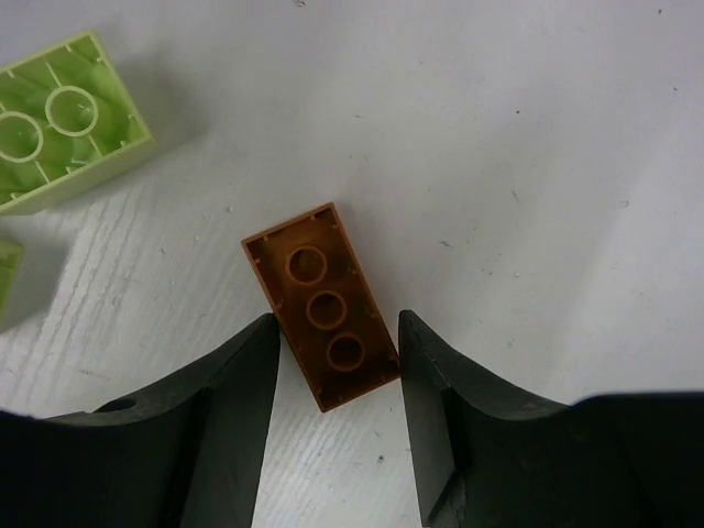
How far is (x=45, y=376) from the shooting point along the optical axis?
5.68 inches

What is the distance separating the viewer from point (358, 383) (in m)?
0.14

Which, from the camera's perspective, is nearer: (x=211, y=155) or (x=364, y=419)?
(x=211, y=155)

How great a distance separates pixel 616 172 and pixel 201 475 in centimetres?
16.9

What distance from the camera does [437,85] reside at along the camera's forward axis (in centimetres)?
14.9

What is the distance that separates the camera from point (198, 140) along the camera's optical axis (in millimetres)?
141

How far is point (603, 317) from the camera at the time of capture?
0.559ft

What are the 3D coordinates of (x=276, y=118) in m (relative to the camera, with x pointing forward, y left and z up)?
(0.143, 0.026, 0.049)

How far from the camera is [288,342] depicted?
141mm

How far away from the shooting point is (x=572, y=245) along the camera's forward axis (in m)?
0.16

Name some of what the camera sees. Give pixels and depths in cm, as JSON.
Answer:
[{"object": "large lime green brick", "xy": [61, 122], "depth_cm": 11.6}, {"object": "brown lego", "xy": [325, 309], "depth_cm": 14.2}]

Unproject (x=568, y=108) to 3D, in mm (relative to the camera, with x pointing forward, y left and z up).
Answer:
(157, -78, 58)

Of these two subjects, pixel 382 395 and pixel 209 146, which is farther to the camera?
pixel 382 395

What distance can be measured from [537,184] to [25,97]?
16.3 centimetres

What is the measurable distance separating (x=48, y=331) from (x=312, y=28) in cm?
13.3

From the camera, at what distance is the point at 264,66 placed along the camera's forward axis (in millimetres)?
141

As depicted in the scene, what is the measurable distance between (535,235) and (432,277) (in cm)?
4.2
